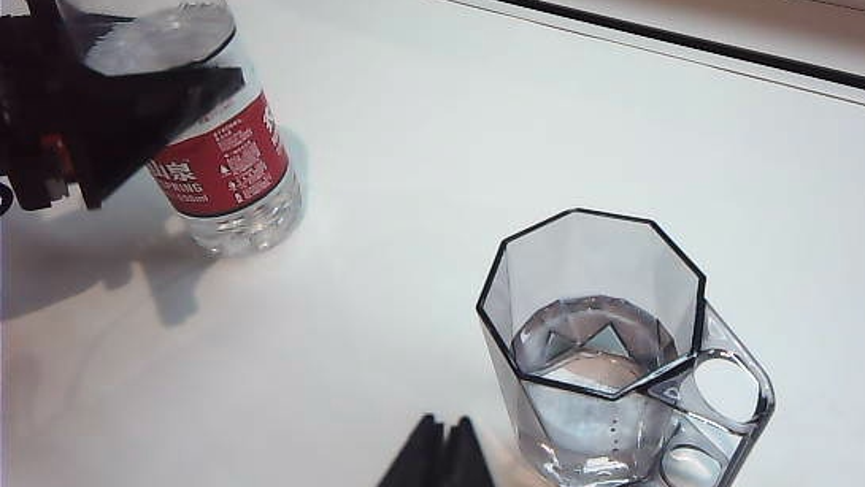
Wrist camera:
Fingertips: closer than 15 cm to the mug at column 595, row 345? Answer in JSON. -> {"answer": false}
